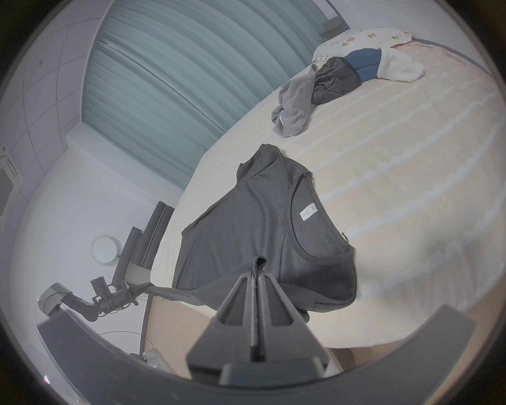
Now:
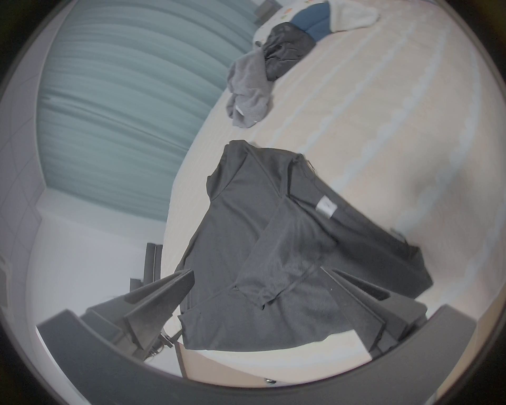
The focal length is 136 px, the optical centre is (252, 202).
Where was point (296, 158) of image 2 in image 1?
[306, 173]
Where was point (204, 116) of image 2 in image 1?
[249, 106]
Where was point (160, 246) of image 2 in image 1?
[170, 207]
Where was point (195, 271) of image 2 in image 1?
[204, 231]
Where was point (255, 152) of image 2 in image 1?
[282, 159]
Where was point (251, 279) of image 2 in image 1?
[249, 242]
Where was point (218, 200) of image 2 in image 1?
[243, 184]
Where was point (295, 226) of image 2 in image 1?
[290, 215]
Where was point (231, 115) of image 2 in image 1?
[274, 120]
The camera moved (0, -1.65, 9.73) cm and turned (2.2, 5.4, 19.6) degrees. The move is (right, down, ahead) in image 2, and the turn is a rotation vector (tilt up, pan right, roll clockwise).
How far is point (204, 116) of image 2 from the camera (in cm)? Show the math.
Same point in image 1: (249, 106)
Lens distortion: too large to triangulate
Depth ≈ 128.7 cm
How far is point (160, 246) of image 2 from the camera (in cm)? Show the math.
Same point in image 1: (170, 207)
Lens distortion: too large to triangulate
Depth ≈ 203.0 cm
